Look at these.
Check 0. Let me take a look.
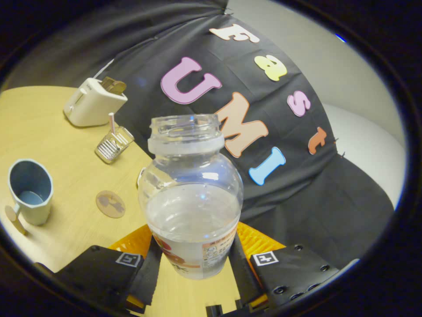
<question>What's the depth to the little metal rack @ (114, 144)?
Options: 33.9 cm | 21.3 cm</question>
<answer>33.9 cm</answer>
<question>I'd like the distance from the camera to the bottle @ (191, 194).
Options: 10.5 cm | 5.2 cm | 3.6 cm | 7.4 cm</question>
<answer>7.4 cm</answer>
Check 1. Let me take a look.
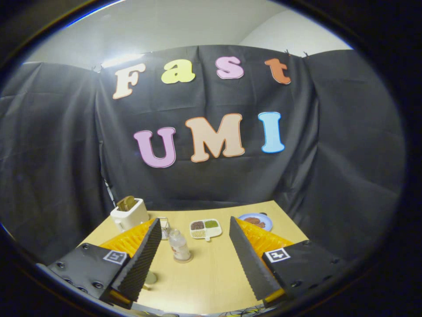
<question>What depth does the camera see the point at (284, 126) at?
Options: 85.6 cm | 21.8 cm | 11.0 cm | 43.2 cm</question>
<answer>85.6 cm</answer>
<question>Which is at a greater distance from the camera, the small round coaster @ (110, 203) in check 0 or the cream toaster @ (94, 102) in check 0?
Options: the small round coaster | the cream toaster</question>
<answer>the cream toaster</answer>
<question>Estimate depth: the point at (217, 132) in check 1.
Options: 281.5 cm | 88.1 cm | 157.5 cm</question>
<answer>88.1 cm</answer>
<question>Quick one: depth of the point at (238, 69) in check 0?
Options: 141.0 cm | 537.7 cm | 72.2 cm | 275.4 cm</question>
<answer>72.2 cm</answer>
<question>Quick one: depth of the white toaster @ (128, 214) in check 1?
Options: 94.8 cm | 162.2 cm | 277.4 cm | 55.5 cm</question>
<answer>55.5 cm</answer>
